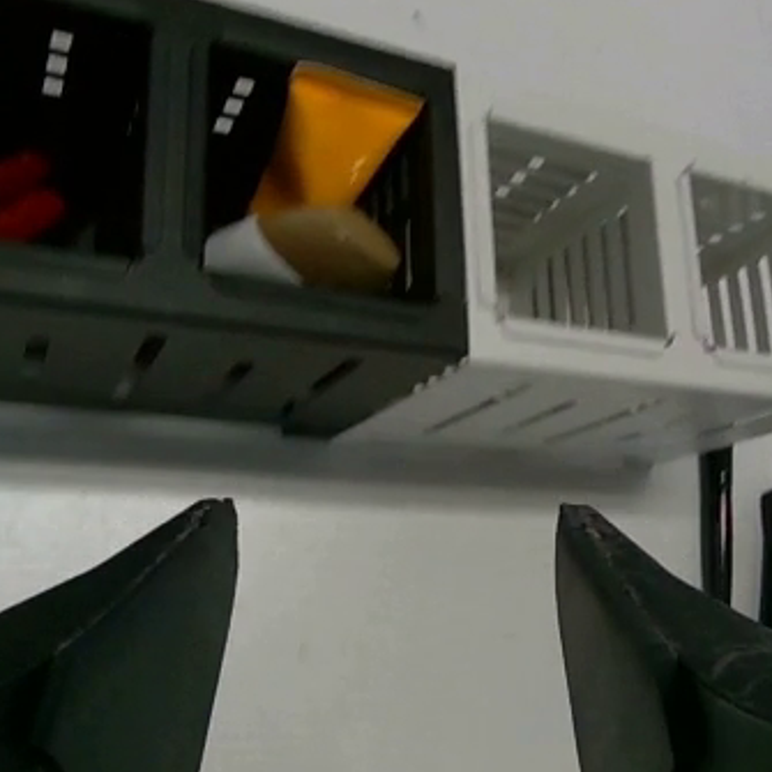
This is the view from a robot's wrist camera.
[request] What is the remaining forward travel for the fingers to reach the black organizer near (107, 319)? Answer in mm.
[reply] 94 millimetres
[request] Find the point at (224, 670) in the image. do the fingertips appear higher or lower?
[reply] higher
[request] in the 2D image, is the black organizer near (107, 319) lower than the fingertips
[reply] no
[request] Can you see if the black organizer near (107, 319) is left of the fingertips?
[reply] yes
